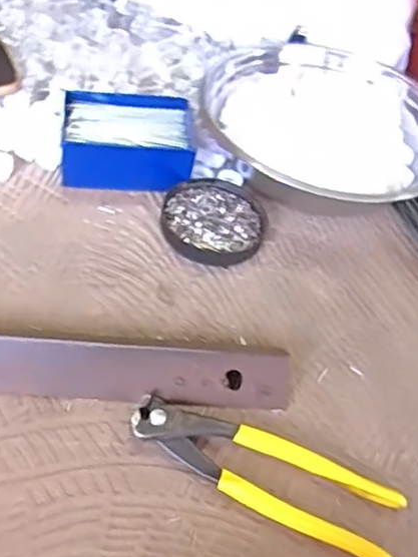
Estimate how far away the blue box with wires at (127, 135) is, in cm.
53.4
